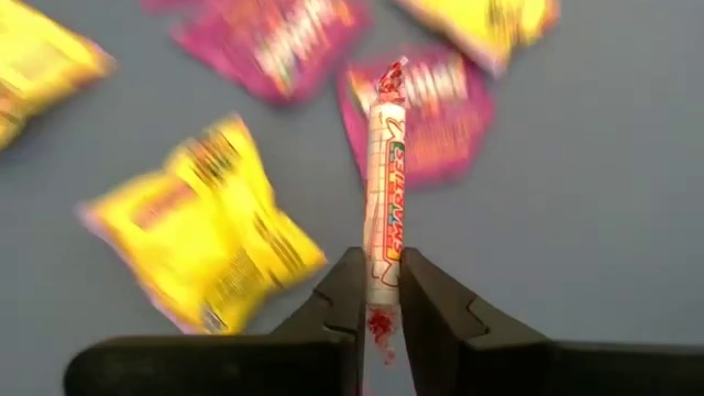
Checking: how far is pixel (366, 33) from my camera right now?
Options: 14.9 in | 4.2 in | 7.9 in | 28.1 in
7.9 in
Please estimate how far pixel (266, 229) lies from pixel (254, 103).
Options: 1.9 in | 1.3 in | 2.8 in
2.8 in
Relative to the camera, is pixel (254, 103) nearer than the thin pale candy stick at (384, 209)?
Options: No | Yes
No
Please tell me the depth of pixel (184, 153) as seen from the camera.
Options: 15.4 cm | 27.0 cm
15.4 cm
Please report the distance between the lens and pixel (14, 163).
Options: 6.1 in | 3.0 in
6.1 in
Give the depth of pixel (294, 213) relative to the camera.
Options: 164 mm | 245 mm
164 mm
